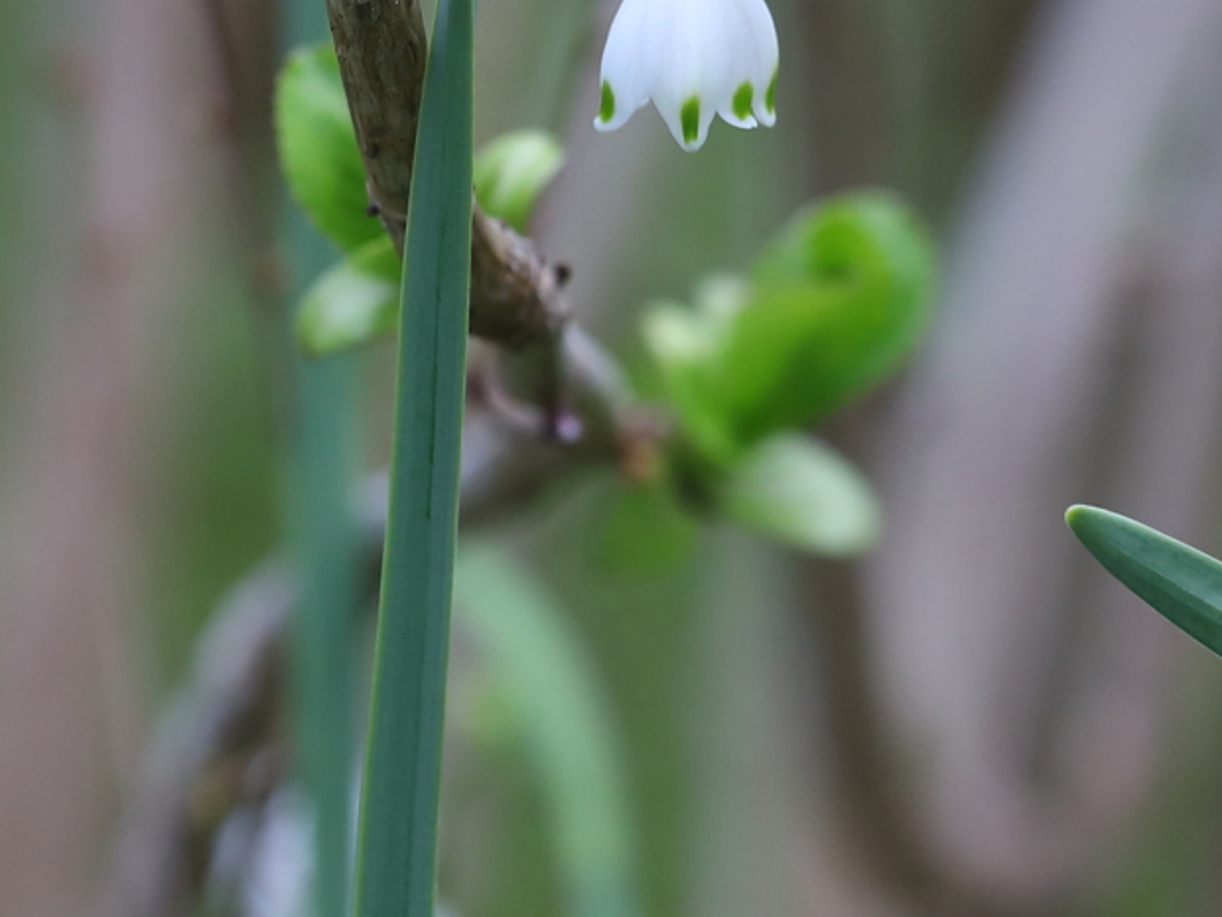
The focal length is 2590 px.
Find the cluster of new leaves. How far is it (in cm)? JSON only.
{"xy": [785, 377], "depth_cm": 17.6}
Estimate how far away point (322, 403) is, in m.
0.173
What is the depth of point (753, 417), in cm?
17.9
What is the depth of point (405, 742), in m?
0.105
